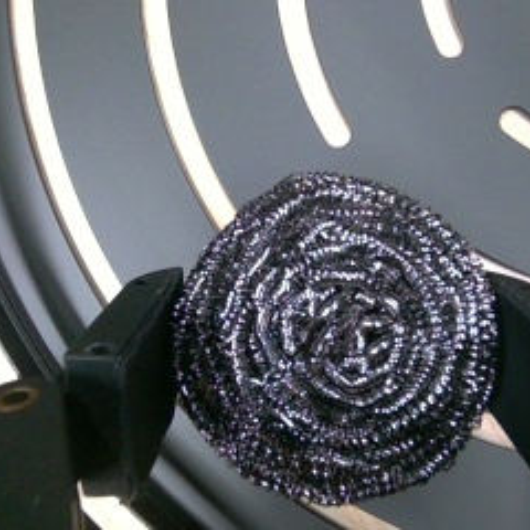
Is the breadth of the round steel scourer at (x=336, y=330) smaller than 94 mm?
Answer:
Yes.
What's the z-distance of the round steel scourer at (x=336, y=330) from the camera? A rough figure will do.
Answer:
Approximately 3 in.
